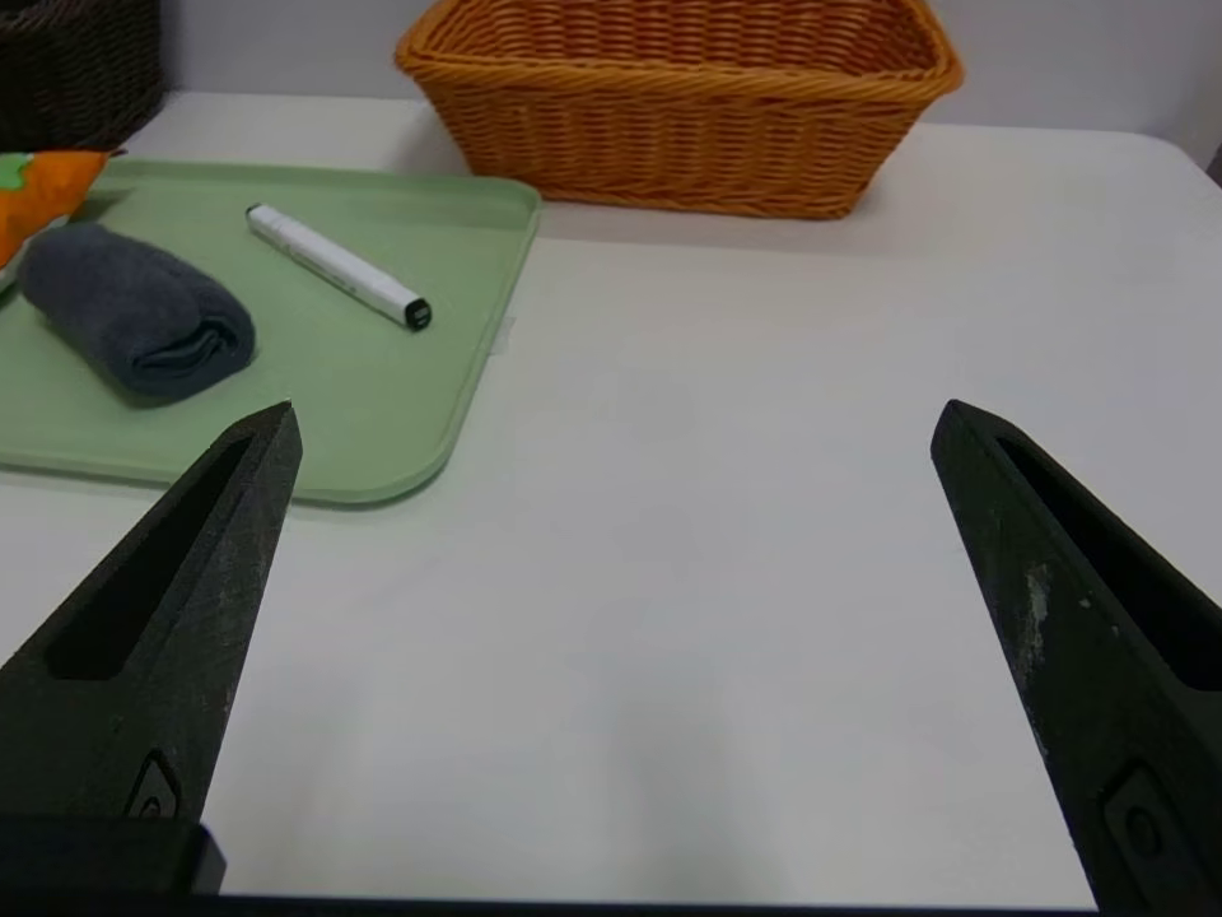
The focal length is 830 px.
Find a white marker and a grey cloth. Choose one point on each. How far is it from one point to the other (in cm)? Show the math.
White marker: at (301, 243), depth ≈ 42.2 cm
Grey cloth: at (159, 326), depth ≈ 32.9 cm
Gap across the image ≈ 6.5 cm
Depth gap = 42.2 − 32.9 = 9.3 cm
Distance = √(gap across the image² + depth gap²) = √(6.5² + 9.3²) = 11.3 cm
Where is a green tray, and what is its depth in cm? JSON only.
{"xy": [7, 403], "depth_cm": 35.1}
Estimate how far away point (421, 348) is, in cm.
37.5
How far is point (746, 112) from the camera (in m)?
0.412
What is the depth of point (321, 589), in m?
0.277
